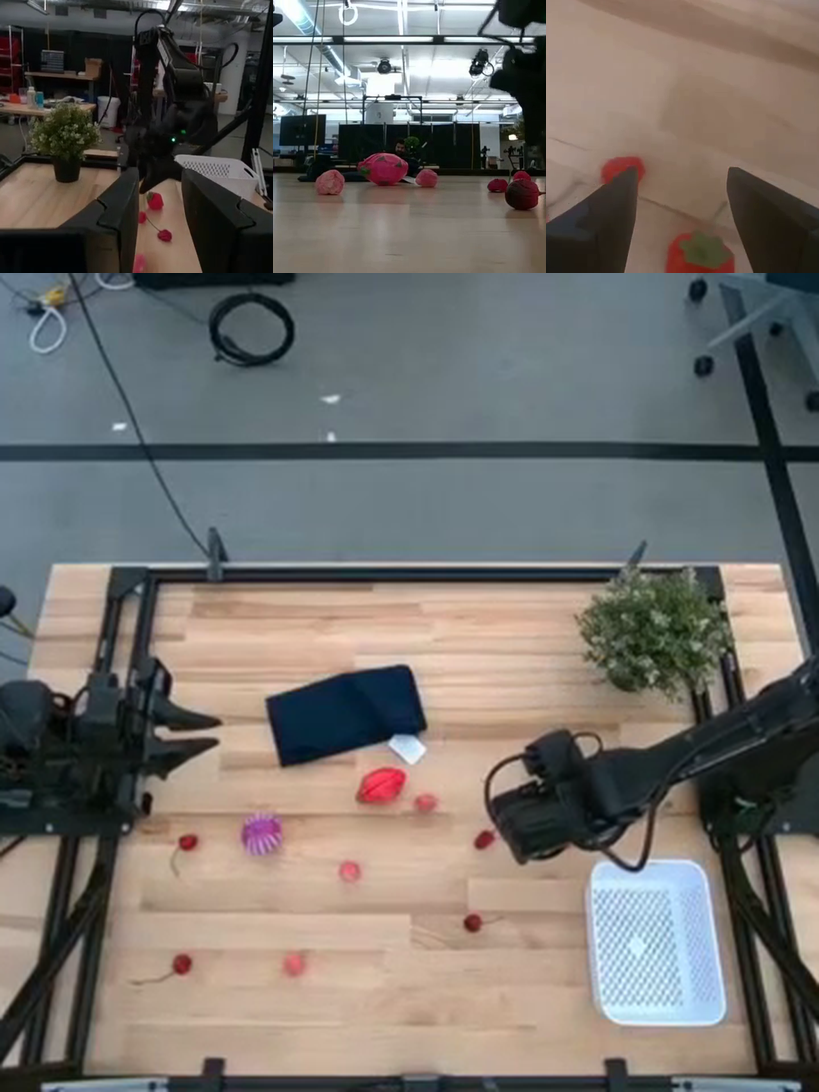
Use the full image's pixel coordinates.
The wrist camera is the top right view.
Input: Which one, up or down in the camera frame, makes the tool point straight at the small strawberry near (699,253)? Format: JSON
Output: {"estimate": "down"}
Input: Quick one: lateral offset from the jaws to the small strawberry near (699,253) in millimeters? Format: JSON Use signs: + is right.
Output: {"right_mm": 14}
Input: The small strawberry near (699,253) is how far from the camera in millimeters? Format: JSON
Output: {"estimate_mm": 164}
